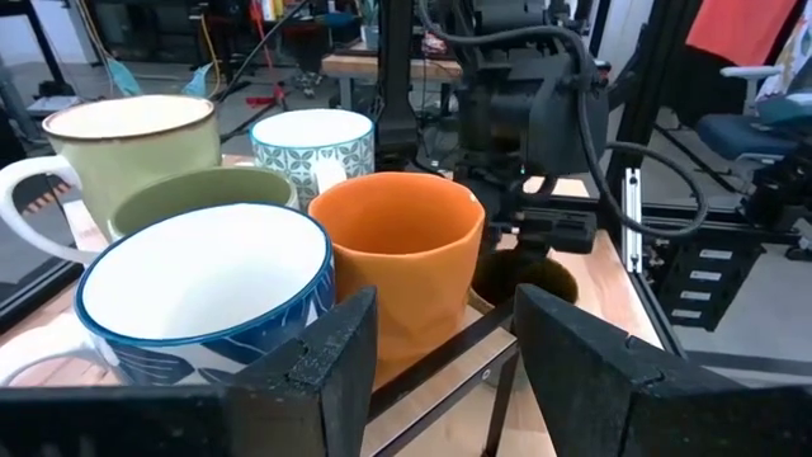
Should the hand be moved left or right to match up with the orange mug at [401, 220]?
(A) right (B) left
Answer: B
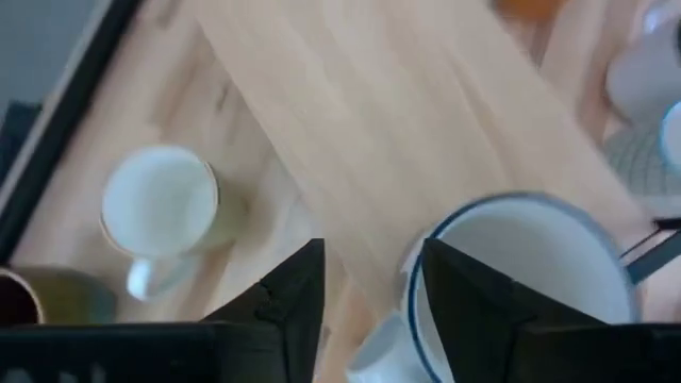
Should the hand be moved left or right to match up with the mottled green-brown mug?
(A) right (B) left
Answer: B
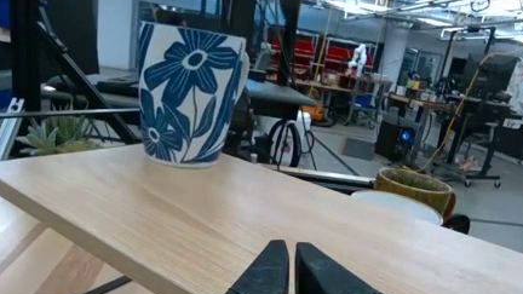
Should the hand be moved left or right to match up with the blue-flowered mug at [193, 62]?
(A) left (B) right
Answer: A
